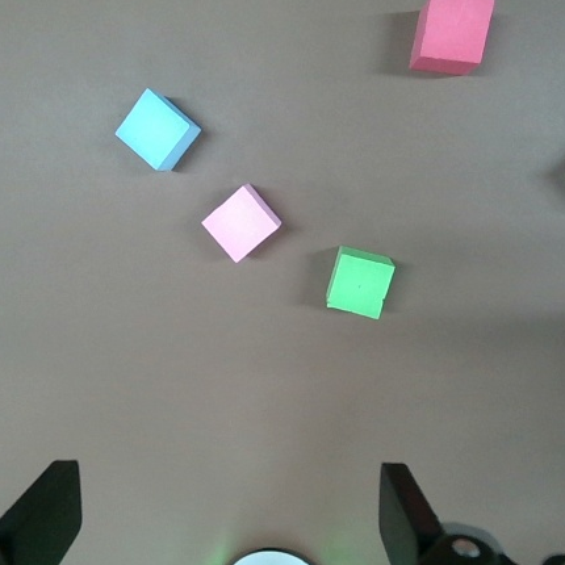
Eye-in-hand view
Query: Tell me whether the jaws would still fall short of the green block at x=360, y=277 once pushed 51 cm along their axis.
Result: No.
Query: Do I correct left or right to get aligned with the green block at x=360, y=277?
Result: Right.
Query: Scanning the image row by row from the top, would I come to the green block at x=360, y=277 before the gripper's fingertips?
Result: Yes.
